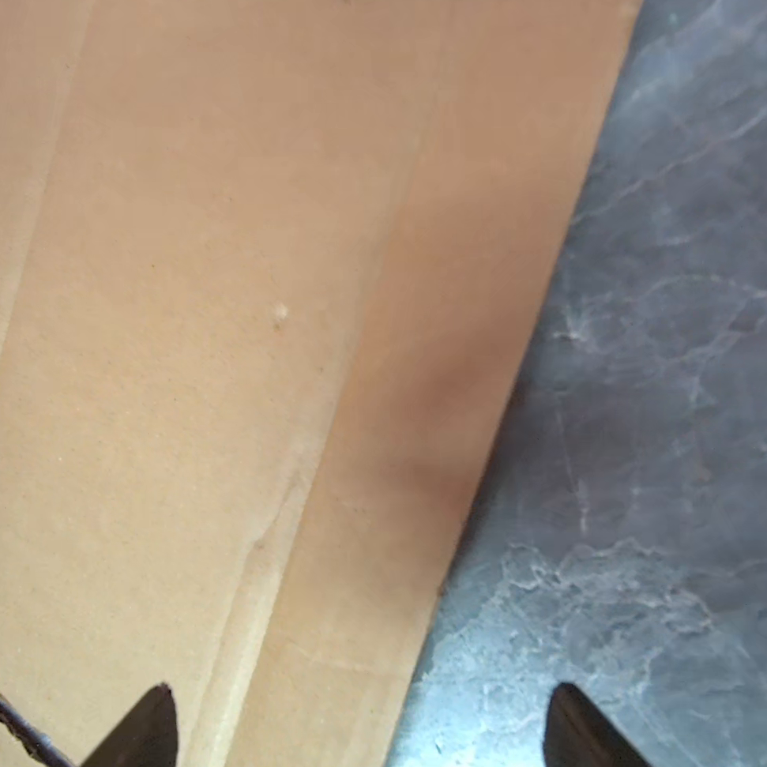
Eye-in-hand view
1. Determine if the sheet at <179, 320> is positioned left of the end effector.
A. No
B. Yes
B. Yes
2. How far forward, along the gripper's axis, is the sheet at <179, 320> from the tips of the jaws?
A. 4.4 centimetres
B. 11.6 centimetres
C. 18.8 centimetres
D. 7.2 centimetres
B. 11.6 centimetres
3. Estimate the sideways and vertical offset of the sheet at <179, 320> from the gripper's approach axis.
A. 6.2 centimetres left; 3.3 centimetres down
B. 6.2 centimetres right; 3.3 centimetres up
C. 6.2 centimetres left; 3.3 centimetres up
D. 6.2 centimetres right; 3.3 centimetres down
C. 6.2 centimetres left; 3.3 centimetres up
